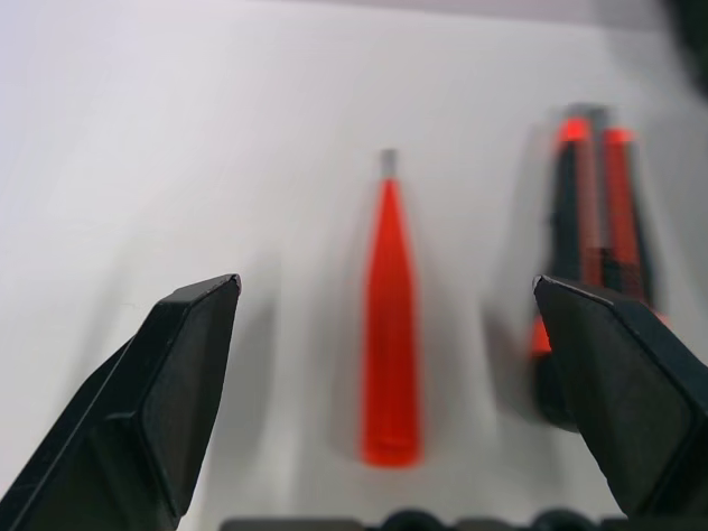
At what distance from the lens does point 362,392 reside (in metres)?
0.128

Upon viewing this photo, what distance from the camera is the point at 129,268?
145mm

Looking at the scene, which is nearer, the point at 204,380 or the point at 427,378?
the point at 204,380

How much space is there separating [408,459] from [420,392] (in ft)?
0.062

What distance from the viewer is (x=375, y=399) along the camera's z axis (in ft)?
0.410

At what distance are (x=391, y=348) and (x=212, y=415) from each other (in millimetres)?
61

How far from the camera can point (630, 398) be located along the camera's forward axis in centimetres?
7.0

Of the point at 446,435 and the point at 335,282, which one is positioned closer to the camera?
the point at 446,435

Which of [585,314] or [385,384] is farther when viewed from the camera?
[385,384]

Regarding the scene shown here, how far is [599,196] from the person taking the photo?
0.157 metres

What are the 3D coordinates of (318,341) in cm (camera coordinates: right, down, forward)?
(-1.1, 2.3, 13.5)

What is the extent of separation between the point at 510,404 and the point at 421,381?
0.086 ft

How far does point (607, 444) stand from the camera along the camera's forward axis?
0.248 ft

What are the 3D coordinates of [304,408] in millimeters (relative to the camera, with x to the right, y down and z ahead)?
(-14, 41, 125)

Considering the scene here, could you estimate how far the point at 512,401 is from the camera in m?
0.128

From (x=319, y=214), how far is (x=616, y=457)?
11.3cm

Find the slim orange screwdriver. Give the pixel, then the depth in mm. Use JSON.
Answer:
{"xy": [389, 324], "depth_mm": 135}

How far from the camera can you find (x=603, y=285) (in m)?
0.138
